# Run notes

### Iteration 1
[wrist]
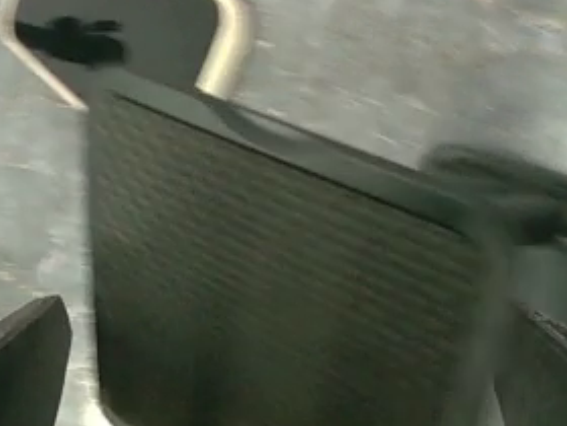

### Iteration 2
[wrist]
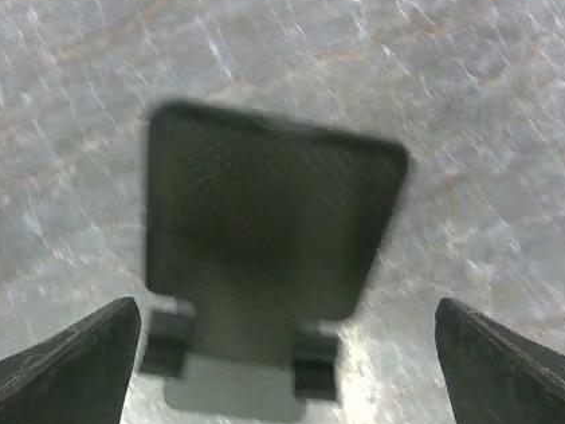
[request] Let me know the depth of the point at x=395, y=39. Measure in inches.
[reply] 11in
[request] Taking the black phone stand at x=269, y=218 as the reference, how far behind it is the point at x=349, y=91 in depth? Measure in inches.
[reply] 6in
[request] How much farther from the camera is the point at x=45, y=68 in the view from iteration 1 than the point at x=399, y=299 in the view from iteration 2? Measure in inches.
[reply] 4in
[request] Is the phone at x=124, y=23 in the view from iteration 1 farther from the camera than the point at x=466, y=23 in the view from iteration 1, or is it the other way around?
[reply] the phone at x=124, y=23 in the view from iteration 1
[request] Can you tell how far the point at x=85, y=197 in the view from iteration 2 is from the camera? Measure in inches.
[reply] 10in
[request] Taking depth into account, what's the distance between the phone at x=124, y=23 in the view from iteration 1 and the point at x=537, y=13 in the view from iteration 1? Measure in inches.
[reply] 7in
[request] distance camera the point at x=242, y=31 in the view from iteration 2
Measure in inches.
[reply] 11in
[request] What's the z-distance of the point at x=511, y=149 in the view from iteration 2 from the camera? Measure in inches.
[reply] 11in
